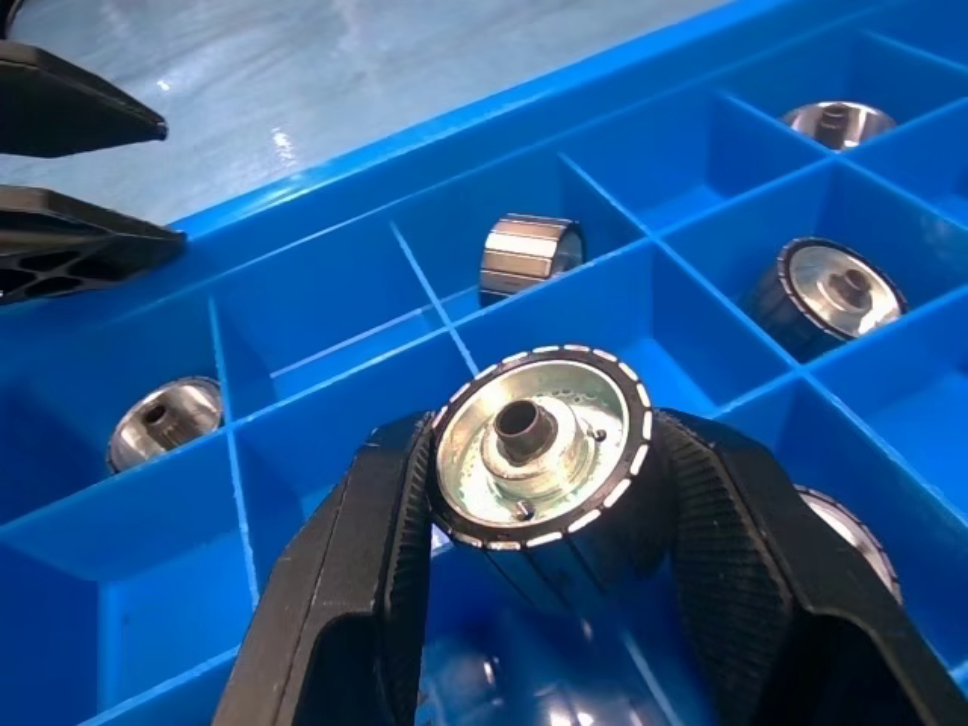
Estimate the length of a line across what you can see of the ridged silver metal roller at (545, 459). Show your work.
Physical size ≈ 4.1 cm
Opposite edges: (526, 353), (573, 610)
Apparent size = √((573 - 526)² + (610 - 353)²) = 261 px
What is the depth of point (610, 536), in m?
0.078
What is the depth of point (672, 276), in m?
0.149
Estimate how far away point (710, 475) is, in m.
0.075
